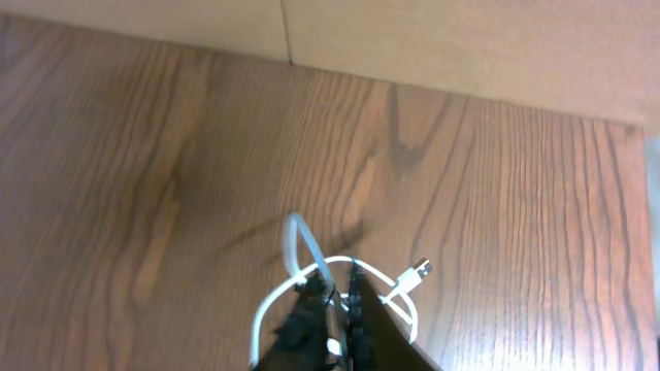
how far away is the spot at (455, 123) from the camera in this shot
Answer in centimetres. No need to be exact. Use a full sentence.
The spot at (455, 123) is at a depth of 35 cm.
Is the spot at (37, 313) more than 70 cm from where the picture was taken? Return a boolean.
False
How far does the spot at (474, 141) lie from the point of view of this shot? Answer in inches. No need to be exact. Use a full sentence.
The spot at (474, 141) sits 13 in from the camera.
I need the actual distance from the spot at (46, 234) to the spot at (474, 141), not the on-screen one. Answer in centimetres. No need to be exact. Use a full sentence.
In the real scene, the spot at (46, 234) and the spot at (474, 141) are separated by 43 cm, point to point.
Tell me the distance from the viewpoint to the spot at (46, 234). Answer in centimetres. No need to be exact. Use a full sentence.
The spot at (46, 234) sits 32 cm from the camera.
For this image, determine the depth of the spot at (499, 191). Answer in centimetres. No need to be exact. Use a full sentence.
Measured from the camera, the spot at (499, 191) is 33 cm away.
